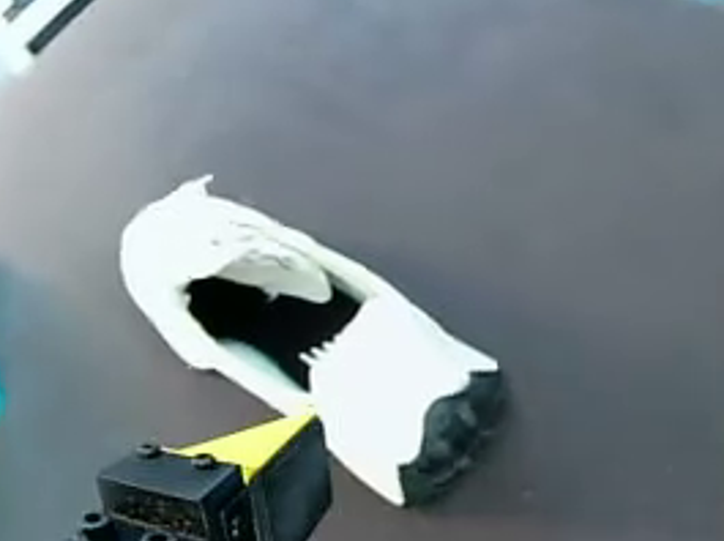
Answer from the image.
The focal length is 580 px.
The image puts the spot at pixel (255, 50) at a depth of 57.4 cm.
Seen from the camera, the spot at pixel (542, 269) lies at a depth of 32.5 cm.
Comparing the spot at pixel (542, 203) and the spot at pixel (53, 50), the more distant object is the spot at pixel (53, 50).
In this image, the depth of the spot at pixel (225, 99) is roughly 54.3 cm.
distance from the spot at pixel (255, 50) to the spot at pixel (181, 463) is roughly 55.7 cm
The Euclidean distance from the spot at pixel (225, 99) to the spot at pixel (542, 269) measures 36.5 cm.
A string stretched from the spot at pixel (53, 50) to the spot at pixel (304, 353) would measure 84.7 cm.
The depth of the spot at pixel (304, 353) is 35.5 cm.
